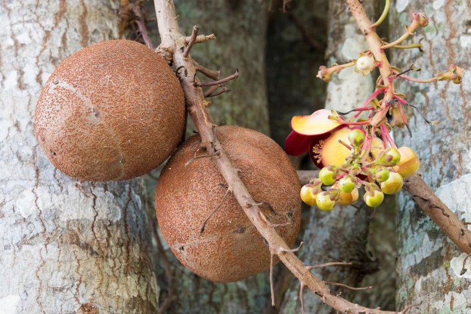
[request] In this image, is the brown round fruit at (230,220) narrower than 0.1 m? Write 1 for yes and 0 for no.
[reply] 0
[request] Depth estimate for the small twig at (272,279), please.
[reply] 0.825 m
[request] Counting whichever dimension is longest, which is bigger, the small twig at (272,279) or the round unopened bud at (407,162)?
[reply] the small twig
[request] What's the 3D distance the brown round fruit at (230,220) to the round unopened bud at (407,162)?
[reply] 0.211 m
